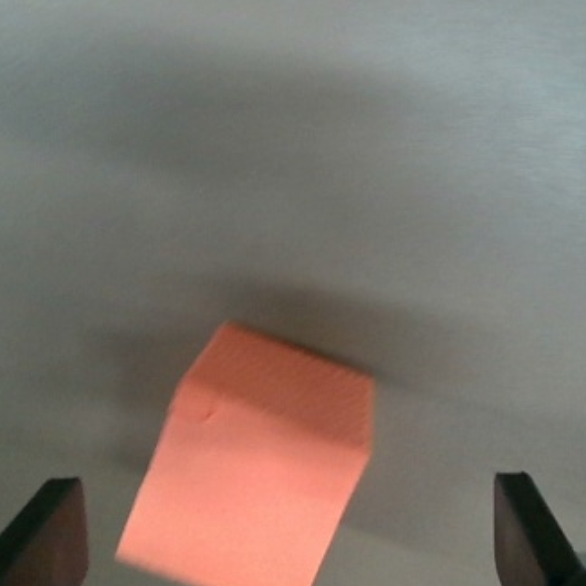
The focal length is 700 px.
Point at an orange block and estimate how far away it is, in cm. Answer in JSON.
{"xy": [266, 437], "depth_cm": 20.0}
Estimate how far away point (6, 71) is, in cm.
24.9
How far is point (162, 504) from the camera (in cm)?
20.6
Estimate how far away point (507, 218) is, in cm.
24.2
